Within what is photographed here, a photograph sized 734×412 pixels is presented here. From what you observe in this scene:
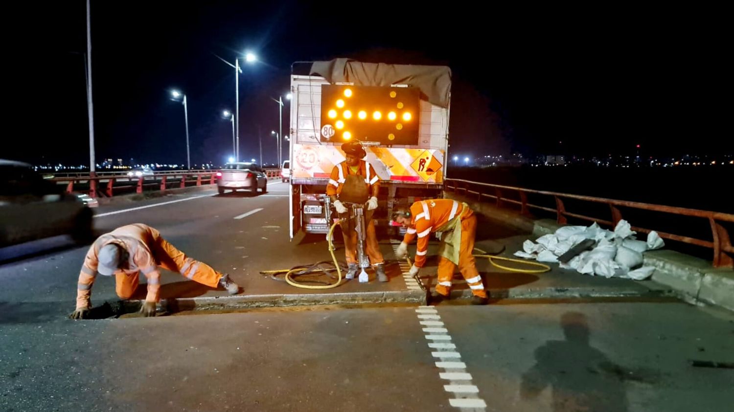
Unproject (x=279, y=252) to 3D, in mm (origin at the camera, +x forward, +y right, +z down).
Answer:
(8672, -1623, 859)

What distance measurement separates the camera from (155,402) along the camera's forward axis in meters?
3.40

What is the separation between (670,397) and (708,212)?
383 centimetres

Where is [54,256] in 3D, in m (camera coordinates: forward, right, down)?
(8.23, -5.49, 0.89)

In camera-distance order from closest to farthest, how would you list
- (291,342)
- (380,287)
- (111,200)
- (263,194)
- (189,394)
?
1. (189,394)
2. (291,342)
3. (380,287)
4. (111,200)
5. (263,194)

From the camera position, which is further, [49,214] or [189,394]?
[49,214]

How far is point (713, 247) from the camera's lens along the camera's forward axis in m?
6.15

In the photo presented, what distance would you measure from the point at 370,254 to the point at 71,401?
4118 millimetres

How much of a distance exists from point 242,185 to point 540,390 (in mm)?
20604

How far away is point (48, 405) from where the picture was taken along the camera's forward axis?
131 inches

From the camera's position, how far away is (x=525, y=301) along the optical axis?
6.05 meters

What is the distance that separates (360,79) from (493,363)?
19.1 feet

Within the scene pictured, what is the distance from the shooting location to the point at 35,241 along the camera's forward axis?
965cm

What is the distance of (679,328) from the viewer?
4.95m

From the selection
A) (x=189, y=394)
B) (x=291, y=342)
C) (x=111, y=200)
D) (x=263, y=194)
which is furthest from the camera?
(x=263, y=194)

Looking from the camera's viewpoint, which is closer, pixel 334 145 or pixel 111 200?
pixel 334 145

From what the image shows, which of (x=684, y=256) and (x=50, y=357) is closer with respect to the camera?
(x=50, y=357)

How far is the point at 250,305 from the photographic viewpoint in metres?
5.77

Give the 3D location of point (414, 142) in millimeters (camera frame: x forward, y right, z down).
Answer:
(8633, 878, -1170)

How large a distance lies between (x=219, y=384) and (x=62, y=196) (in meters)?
7.35

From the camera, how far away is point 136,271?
17.5ft

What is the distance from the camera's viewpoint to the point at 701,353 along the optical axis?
14.2 feet

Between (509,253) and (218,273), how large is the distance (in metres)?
5.42
